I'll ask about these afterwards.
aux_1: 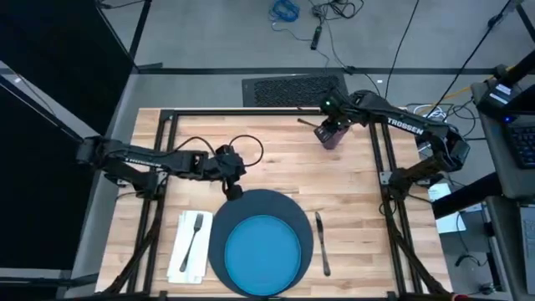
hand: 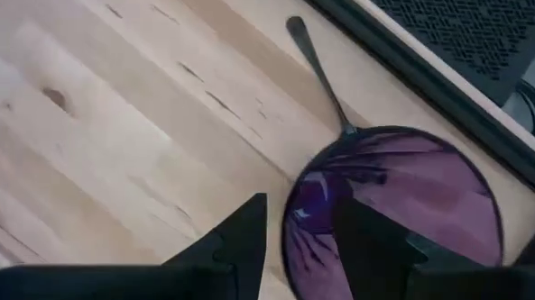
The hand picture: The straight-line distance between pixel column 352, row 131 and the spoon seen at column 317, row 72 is seven centimetres.
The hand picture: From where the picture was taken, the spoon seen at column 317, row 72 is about twenty-eight centimetres away.
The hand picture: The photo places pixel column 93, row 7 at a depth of twenty-eight centimetres.
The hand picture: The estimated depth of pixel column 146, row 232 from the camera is twenty-seven centimetres.
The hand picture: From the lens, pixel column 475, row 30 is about fifty-one centimetres away.
